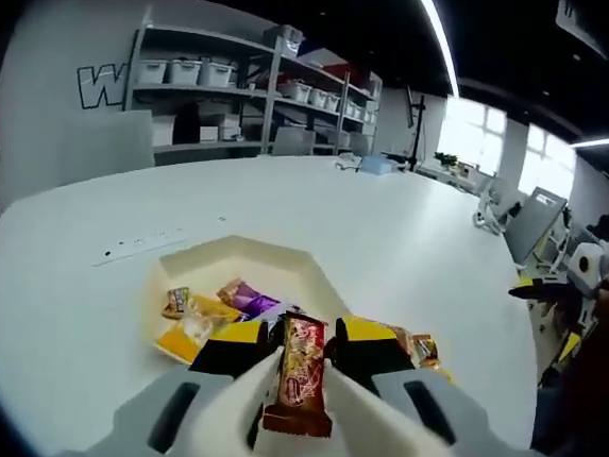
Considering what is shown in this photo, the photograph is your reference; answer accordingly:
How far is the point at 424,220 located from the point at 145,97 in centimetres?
236.1

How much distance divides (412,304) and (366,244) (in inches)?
6.24

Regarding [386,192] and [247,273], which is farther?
[386,192]

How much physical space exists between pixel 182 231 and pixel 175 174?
423 mm

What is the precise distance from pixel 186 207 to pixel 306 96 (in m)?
2.683

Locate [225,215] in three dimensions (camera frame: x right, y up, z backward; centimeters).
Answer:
(-15.7, 2.6, -42.9)

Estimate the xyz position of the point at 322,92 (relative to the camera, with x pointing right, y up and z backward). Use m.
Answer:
(0.257, 1.844, -2.661)

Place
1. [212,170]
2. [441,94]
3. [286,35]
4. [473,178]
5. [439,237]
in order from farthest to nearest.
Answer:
[441,94] > [473,178] > [286,35] > [212,170] > [439,237]

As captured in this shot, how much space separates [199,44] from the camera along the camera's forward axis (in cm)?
141.5

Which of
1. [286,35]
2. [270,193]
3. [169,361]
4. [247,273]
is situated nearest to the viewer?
[169,361]

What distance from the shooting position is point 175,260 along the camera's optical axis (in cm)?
23.3

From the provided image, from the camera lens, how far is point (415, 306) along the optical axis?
0.861 ft

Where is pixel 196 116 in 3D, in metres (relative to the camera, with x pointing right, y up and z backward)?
(-1.098, 1.131, -1.880)

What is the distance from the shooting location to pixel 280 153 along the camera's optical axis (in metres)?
2.358

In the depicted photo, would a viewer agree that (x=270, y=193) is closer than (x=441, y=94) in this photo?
Yes

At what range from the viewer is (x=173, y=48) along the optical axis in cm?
139.9

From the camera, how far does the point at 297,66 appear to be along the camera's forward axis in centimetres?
223.5

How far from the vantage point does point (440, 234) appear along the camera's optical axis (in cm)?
50.4

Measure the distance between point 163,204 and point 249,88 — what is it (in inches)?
85.54

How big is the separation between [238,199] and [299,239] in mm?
217

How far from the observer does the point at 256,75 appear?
2.334 meters

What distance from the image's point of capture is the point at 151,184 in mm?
539

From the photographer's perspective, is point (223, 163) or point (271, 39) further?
point (271, 39)
